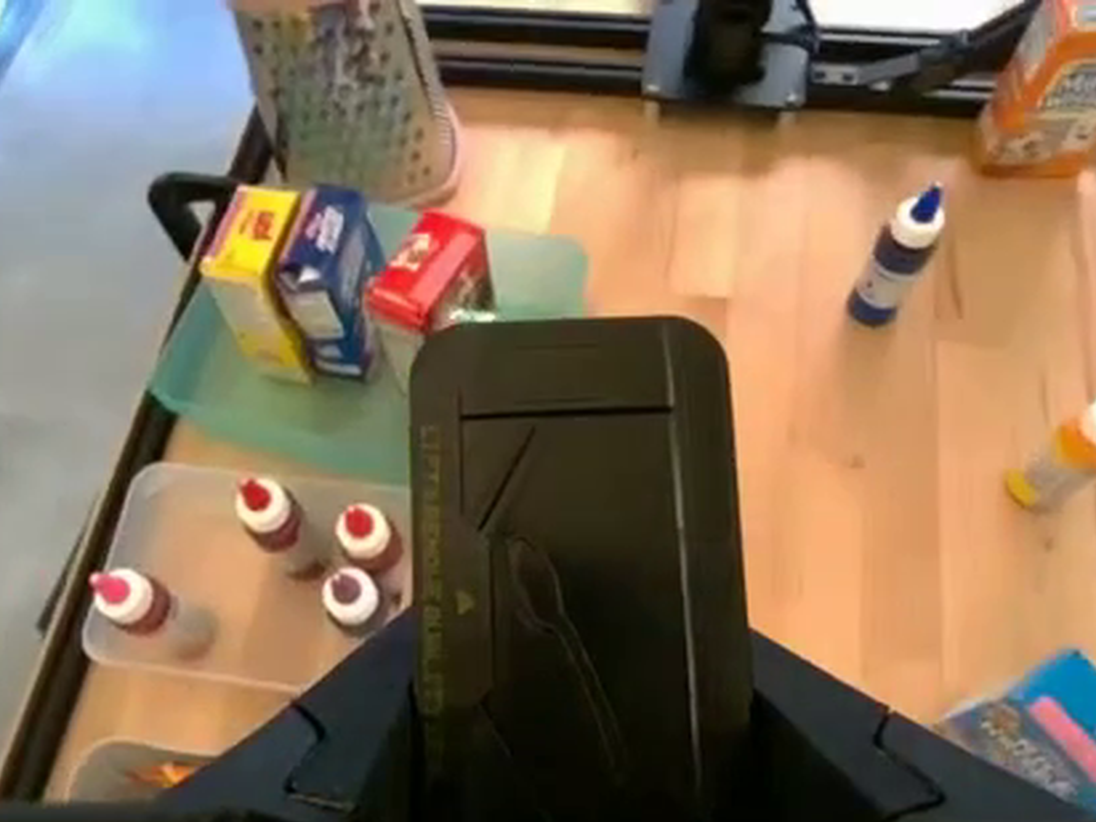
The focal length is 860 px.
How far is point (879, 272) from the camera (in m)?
0.559
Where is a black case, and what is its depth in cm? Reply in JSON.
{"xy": [586, 682], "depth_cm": 7.8}
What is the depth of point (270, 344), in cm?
57.9
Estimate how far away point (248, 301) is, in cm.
53.5
